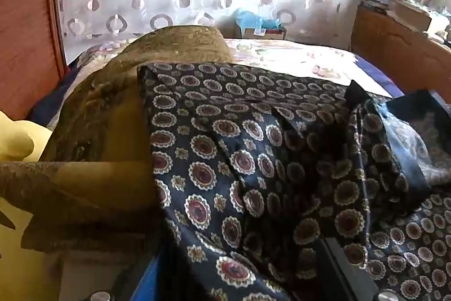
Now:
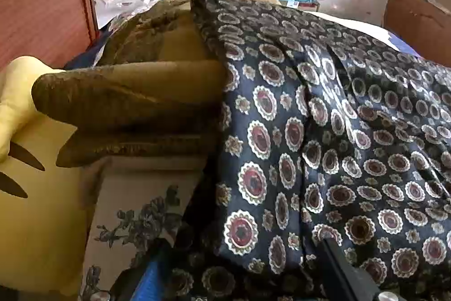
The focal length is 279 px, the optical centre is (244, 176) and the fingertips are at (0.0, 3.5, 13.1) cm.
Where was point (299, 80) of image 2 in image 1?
[232, 175]
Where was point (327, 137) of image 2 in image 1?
[265, 224]
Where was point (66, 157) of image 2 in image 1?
[29, 242]
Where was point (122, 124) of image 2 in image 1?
[72, 223]
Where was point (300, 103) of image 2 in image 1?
[234, 201]
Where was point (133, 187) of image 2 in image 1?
[92, 272]
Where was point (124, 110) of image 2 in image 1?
[71, 212]
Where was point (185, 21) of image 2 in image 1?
[132, 93]
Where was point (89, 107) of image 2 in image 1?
[41, 202]
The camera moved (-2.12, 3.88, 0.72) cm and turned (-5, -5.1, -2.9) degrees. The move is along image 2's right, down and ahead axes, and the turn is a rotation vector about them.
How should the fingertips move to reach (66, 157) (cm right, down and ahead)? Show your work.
In image 1: (29, 242)
Lens distortion: too large to triangulate
Depth ~ 16.0 cm
Right of the camera ~ -11.9 cm
Down from the camera ~ -1.3 cm
From the fingertips = (right, down, depth) - fingertips = (-11.9, -1.3, 16.0) - (0.0, 3.5, 13.1) = (-11.9, -4.8, 2.9) cm
Between the fingers? no
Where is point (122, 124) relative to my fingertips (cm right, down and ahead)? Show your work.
In image 1: (72, 223)
Lens distortion: too large to triangulate
Depth ~ 14.2 cm
Right of the camera ~ -6.7 cm
Down from the camera ~ -2.9 cm
From the fingertips = (right, down, depth) - fingertips = (-6.7, -2.9, 14.2) - (0.0, 3.5, 13.1) = (-6.7, -6.4, 1.1) cm
Between the fingers? no
